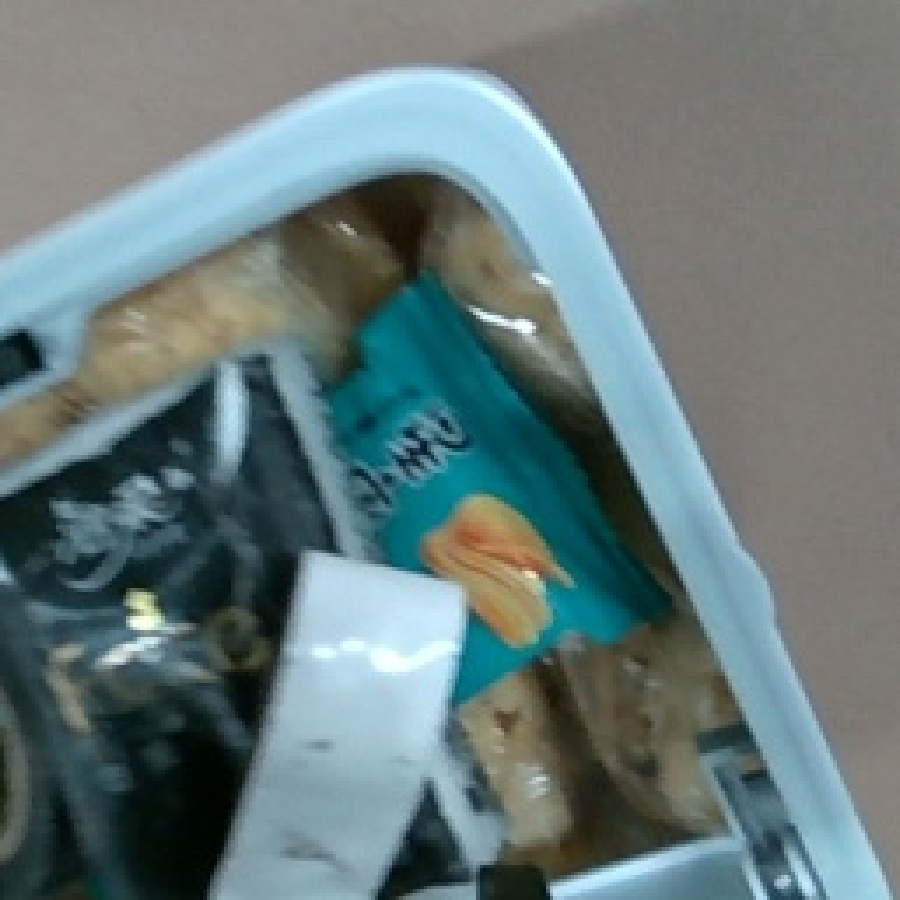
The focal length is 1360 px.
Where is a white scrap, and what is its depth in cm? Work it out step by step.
Position in the image: (316, 828)
Opposite edges: (234, 818), (390, 860)
Size in the image = √((390 − 234)² + (860 − 818)²) = 162 px
Actual size ≈ 2.2 cm
Distance = focal length × actual size ÷ size in the image = 1360 × 2.2 ÷ 162 = 18.5 cm
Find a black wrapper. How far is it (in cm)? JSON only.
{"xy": [141, 604], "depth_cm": 19.3}
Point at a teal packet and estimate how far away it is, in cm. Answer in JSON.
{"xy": [467, 506], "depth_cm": 19.1}
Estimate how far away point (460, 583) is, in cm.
19.2
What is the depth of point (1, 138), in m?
0.282
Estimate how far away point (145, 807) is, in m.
0.199
